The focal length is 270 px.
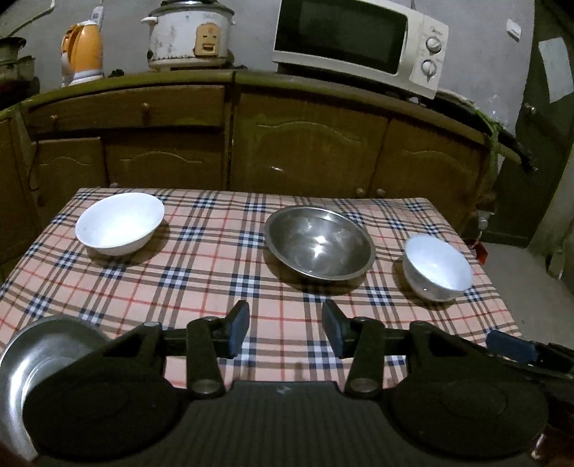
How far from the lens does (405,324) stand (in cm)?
34.2

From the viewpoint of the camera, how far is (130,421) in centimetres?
4.1

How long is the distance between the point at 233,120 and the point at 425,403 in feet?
2.164

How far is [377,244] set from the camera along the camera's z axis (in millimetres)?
479

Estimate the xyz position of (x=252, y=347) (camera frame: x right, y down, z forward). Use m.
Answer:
(-0.038, 0.117, 0.289)

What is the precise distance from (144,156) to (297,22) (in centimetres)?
53.6

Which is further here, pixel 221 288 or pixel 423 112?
pixel 423 112

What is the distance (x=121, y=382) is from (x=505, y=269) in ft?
6.142

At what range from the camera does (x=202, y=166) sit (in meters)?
0.662

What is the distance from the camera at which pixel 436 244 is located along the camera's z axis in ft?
1.353

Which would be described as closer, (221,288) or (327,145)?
(221,288)

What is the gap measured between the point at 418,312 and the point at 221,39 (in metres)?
0.868

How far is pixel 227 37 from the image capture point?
0.651m

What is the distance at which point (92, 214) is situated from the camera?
357 mm

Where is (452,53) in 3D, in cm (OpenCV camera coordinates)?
(73.6, -84.3, 77.3)

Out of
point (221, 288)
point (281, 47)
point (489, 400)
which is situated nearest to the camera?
point (489, 400)

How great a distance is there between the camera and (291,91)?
0.543 metres

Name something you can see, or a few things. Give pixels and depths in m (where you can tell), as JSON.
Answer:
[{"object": "smaller white bowl", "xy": [436, 268], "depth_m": 0.411}, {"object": "microwave", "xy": [358, 42], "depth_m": 0.518}, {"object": "rice cooker", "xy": [188, 33], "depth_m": 0.546}, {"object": "steel plate", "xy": [40, 355]}, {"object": "plaid-covered table", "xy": [200, 272], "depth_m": 0.365}, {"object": "wide white bowl", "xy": [120, 222], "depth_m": 0.394}]
